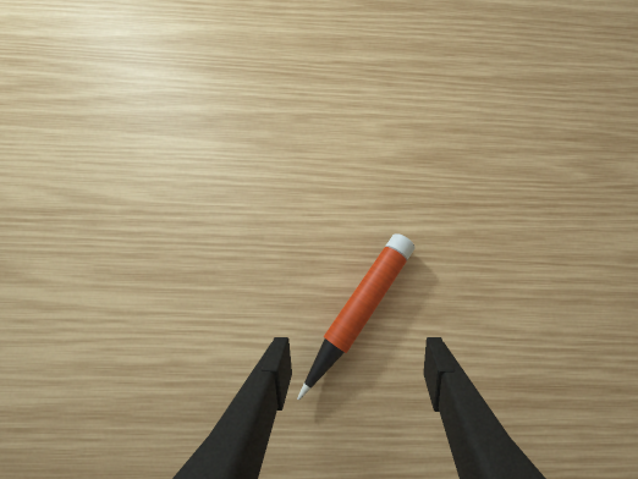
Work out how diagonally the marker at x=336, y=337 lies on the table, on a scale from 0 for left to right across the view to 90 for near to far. 54°
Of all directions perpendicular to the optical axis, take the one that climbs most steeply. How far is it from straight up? 75°
